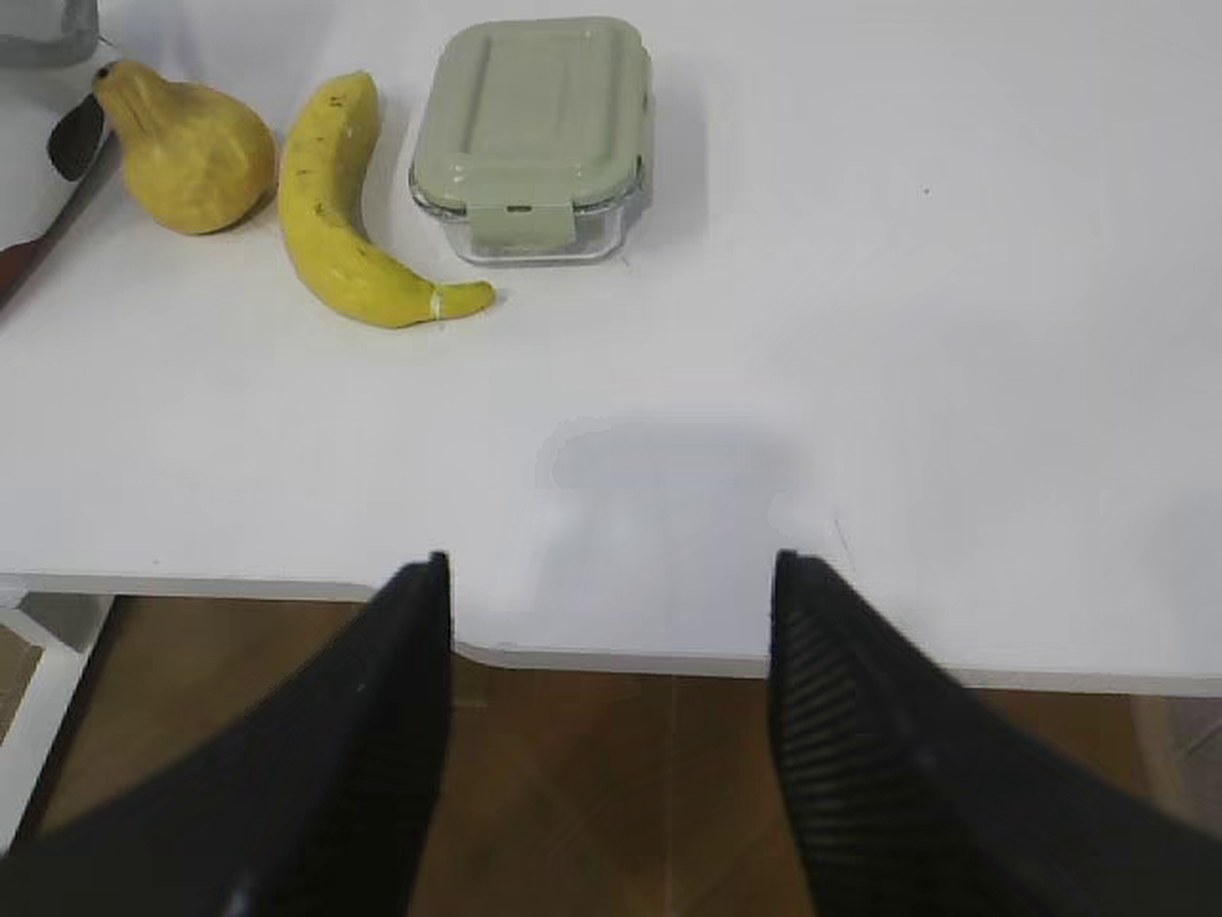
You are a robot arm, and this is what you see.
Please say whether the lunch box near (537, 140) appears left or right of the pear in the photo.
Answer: right
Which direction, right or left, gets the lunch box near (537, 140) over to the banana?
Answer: left
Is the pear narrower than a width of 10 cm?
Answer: Yes.
